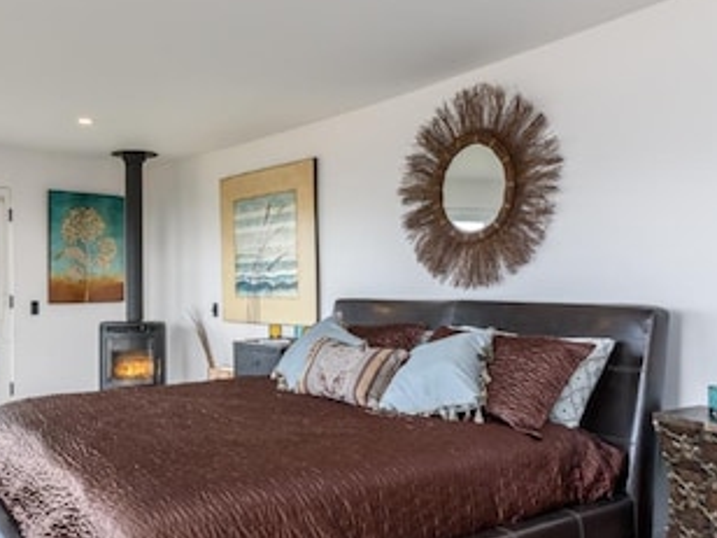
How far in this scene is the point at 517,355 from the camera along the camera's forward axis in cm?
315

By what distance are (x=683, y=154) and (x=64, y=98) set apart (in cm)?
345

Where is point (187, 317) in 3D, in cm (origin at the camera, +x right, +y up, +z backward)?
(-161, -46, -635)

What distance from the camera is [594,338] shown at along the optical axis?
3192mm

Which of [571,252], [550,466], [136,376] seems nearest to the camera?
[550,466]

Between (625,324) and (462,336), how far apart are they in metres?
0.67

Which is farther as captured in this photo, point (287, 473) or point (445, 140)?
point (445, 140)

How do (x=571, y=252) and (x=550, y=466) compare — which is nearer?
(x=550, y=466)

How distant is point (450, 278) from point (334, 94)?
1353 mm

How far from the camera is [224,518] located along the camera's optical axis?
1939 mm

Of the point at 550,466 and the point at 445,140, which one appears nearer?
the point at 550,466

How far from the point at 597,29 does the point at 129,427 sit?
277 cm

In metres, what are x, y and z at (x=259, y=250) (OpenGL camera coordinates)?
(-0.81, 0.15, -5.50)

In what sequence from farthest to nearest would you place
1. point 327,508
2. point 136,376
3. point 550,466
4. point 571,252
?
1. point 136,376
2. point 571,252
3. point 550,466
4. point 327,508

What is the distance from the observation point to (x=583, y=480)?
2.88 meters

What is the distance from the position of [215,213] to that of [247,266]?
2.43 ft

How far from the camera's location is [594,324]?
3224 mm

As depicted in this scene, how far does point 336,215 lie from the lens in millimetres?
4884

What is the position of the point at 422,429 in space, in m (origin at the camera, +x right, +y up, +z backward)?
(0.24, -0.63, -2.80)

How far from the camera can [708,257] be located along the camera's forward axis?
3075mm

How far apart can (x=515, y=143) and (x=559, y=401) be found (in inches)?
54.9

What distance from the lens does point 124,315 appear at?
645 centimetres

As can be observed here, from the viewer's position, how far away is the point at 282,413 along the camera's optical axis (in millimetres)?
3050
